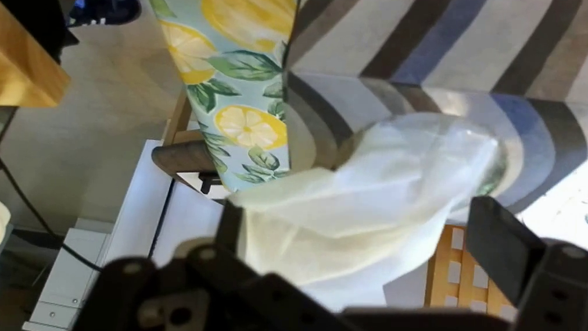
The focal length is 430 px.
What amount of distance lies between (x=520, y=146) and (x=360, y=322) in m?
0.114

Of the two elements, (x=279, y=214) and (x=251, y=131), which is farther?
(x=251, y=131)

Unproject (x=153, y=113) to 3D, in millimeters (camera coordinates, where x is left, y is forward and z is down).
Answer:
(641, 1921, -237)

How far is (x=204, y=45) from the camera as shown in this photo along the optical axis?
33.5 centimetres

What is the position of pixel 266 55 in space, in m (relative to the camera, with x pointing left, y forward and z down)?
(0.022, 0.334, -0.087)

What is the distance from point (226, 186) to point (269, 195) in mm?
450

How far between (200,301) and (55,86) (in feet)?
0.925

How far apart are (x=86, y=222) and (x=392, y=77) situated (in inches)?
156.58

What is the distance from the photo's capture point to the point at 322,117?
162mm

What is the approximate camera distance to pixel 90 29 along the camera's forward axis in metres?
1.482

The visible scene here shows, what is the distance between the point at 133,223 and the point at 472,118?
1908mm

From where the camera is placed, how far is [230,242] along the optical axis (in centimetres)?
12.0

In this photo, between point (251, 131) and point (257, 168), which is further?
point (257, 168)

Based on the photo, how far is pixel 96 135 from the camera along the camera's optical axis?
220.0 cm

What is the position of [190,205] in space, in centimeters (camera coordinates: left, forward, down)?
(48.0, 196.8, 18.3)

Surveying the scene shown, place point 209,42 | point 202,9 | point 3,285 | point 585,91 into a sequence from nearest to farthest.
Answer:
1. point 585,91
2. point 202,9
3. point 209,42
4. point 3,285

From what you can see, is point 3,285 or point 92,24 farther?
point 3,285

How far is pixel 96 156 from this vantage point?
2437 millimetres

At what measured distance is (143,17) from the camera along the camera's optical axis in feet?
4.554

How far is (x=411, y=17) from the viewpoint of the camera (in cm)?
15.6

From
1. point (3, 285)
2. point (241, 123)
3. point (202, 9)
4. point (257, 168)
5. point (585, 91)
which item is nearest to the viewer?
point (585, 91)

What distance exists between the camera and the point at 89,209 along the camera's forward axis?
10.861 ft
